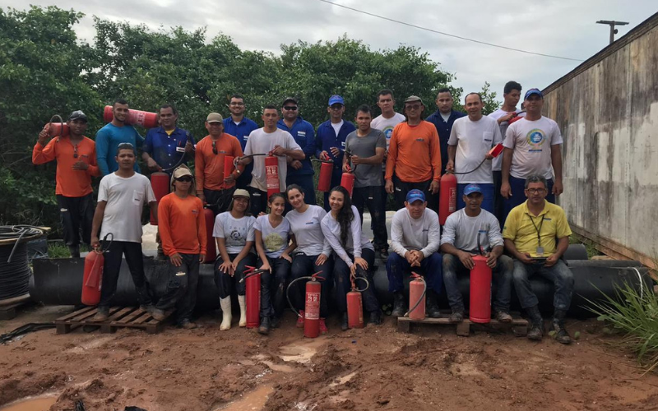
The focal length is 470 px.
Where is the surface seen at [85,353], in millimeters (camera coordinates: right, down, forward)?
(-2524, 1533, 4883)

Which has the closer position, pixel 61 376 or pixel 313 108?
pixel 61 376

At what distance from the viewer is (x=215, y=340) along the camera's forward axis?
510 cm

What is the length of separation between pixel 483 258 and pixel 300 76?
12873 millimetres

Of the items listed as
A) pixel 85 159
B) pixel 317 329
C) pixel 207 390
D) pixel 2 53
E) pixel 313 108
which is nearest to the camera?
pixel 207 390

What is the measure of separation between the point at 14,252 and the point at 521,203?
21.4ft

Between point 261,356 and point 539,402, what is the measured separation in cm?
251

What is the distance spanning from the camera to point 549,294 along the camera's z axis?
527 cm

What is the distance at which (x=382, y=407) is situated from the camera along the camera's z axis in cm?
349

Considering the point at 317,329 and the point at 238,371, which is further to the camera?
the point at 317,329

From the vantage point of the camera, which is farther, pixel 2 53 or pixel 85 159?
pixel 2 53

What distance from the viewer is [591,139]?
8.85m

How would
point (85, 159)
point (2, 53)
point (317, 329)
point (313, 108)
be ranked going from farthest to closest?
1. point (313, 108)
2. point (2, 53)
3. point (85, 159)
4. point (317, 329)

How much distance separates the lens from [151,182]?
634 centimetres

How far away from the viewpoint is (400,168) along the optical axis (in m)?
6.00

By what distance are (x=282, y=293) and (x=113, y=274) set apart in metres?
2.07

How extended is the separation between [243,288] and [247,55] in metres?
16.0

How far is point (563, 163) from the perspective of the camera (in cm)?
1062

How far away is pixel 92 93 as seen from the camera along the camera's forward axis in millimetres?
12273

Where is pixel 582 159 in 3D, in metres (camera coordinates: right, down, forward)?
(5.03, -0.92, 9.33)

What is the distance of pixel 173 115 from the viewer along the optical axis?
640cm

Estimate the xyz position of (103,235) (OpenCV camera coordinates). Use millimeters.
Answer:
(-2664, 354, 5547)

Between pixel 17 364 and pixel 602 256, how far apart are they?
8249 mm
